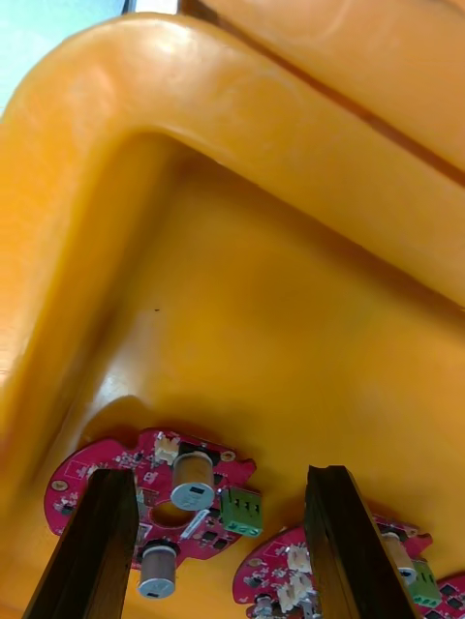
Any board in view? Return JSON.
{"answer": true}
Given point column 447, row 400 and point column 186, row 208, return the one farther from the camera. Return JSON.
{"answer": "point column 447, row 400"}
